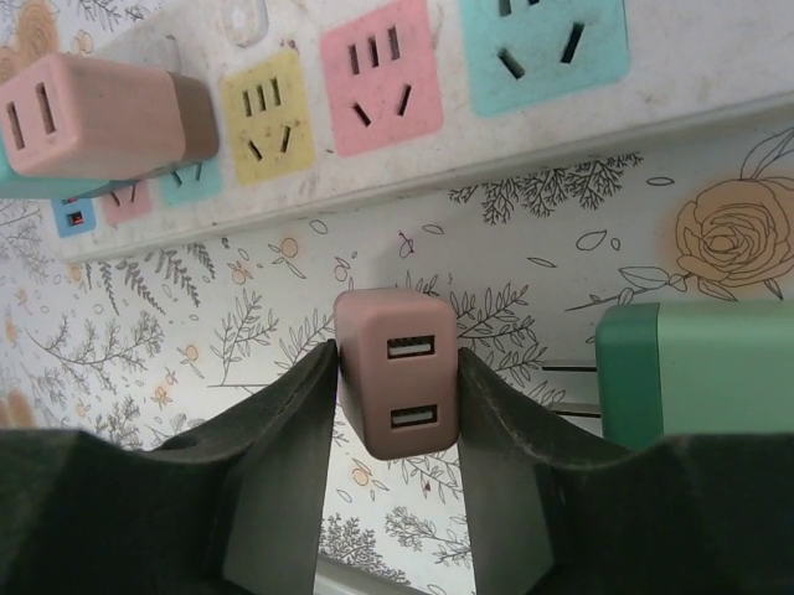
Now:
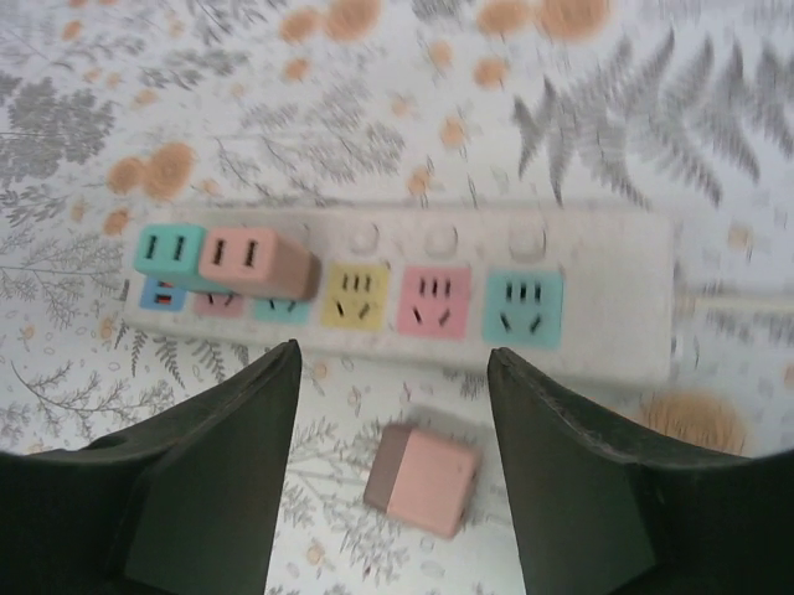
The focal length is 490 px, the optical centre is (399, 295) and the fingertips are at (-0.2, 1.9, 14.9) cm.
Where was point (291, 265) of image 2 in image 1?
[133, 106]
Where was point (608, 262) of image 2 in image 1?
out of view
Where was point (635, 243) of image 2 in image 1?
out of view
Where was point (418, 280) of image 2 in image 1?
[345, 51]
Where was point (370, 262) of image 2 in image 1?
[266, 52]
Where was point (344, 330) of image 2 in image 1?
[270, 181]
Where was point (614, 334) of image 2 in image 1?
out of view
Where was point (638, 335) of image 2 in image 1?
out of view
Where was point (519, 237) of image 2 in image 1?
out of view
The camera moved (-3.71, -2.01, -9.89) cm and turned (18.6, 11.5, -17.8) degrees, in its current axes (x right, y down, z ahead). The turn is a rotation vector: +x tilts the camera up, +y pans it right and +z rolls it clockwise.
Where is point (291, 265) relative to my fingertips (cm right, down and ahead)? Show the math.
Same point in image 1: (133, 106)
Lens distortion: small
With the camera's turn undone = (133, 106) rotated by (-18.6, -11.5, 17.8) degrees = (77, 173)
Disparity in x = 77 - 291 = -214 px
Pixels from centre = 77 - 399 = -322 px
Depth = (focal length × move right - pixels from centre × move ahead) / disparity = (490 × (-3.71) - (-322) × (-9.89)) / (-214) = (-1817.9 - 3184.58) / (-214) = -5002.48 / (-214) = 23.4 cm
Right of the camera = (x - centre x) × depth / focal length = (291 - 399) × 23.4 / 490 = -5.2 cm
Down from the camera = (y - centre y) × depth / focal length = (265 - 295) × 23.4 / 490 = -1.4 cm
From the fingertips = (right, down, depth) - fingertips = (-5.2, -1.4, 23.4) - (-0.2, 1.9, 14.9) = (-5.0, -3.3, 8.5) cm
Between the fingers? no
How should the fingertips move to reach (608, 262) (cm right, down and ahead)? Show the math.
Same point in image 1: out of view, so can't triangulate
Depth by eye ≈ 21.2 cm
Right of the camera = (x - centre x) × depth / focal length = (608 - 399) × 21.2 / 490 = 9.0 cm
Down from the camera = (y - centre y) × depth / focal length = (262 - 295) × 21.2 / 490 = -1.4 cm
From the fingertips = (right, down, depth) - fingertips = (9.0, -1.4, 21.2) - (-0.2, 1.9, 14.9) = (9.2, -3.3, 6.3) cm
Between the fingers? no
